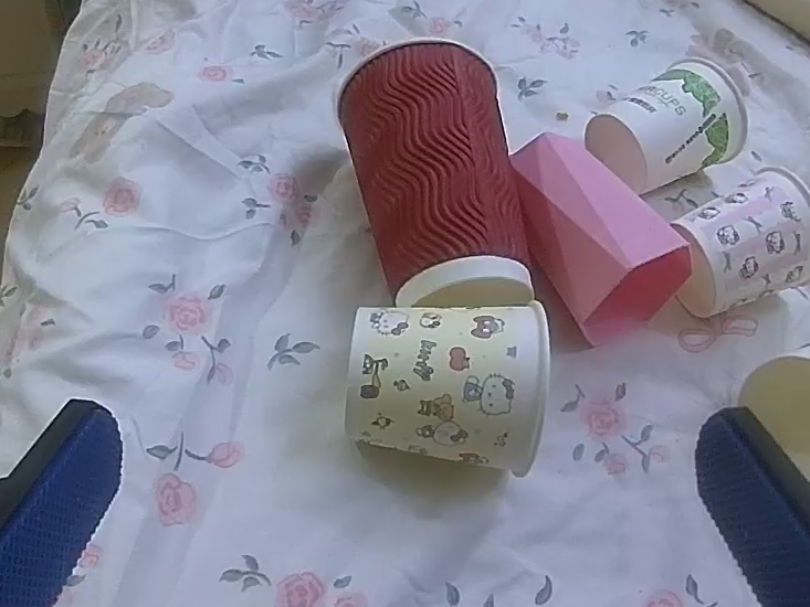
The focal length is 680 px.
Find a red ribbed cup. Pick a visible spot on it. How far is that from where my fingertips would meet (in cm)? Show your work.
Where the fingertips would meet: pixel (405, 392), depth ≈ 13.1 cm
Red ribbed cup: pixel (437, 170), depth ≈ 28.8 cm
Forward = object depth − fingertip depth = 28.8 − 13.1 = 15.7 cm
Right of the fingertips ≈ 1.3 cm
Down from the fingertips ≈ -5.4 cm
Distance = √(forward² + right² + down²) = √(15.7² + 1.3² + (-5.4)²) = 16.7 cm
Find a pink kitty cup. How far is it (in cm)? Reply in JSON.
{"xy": [751, 242], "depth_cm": 30.4}
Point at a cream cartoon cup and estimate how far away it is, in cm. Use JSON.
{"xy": [448, 391], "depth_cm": 23.0}
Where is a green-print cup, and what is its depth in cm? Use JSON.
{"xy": [674, 120], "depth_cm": 35.2}
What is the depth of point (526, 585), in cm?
23.4
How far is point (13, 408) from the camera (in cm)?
23.0
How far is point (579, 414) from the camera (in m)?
0.291
